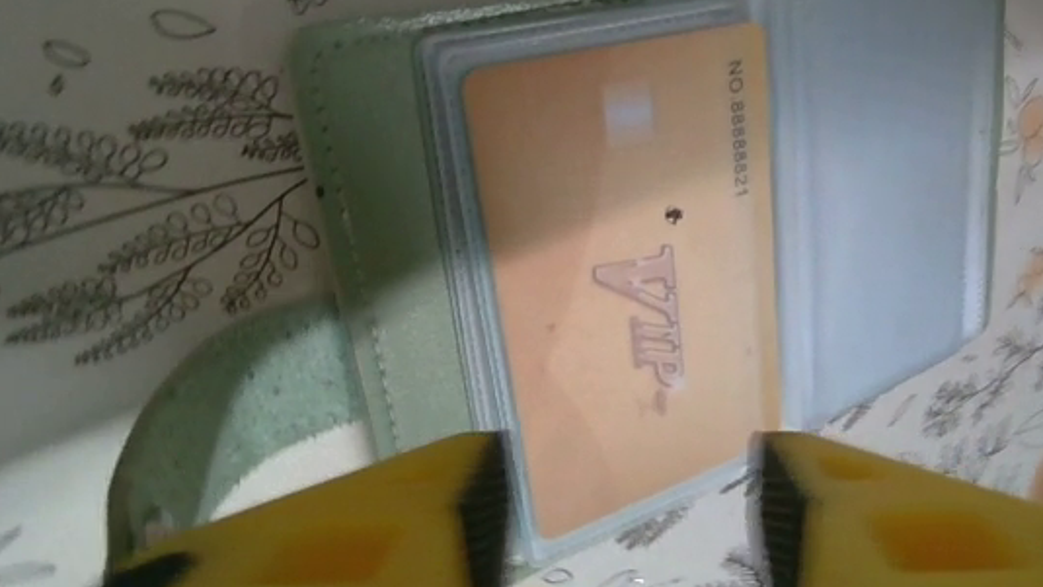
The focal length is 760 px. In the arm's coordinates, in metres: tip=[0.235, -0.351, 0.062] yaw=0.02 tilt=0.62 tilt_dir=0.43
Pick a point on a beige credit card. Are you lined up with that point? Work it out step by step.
Beige credit card: pixel (620, 153)
Where the gripper would land if lowered straight down: (504, 355)
Offset right in the image: about 0.023 m
Offset up in the image: about 0.032 m
Image right, in the arm's axes = (cos(yaw), sin(yaw)) = (cos(0.02), sin(0.02)) = (1.000, 0.020)
Image up, in the arm's axes = (-sin(yaw), cos(yaw)) = (-0.020, 1.000)
Move = offset right * image right + offset up * image up = 0.023 * (1.000, 0.020) + 0.032 * (-0.020, 1.000) = (0.022, 0.032) m
Target = tip + move = (0.235, -0.351) + (0.022, 0.032) = (0.257, -0.319) m
Distance to move = sqrt(0.022^2 + 0.032^2) = 0.039 m
Lined up (within 0.02 m)? 0.039 >= 0.02, so no
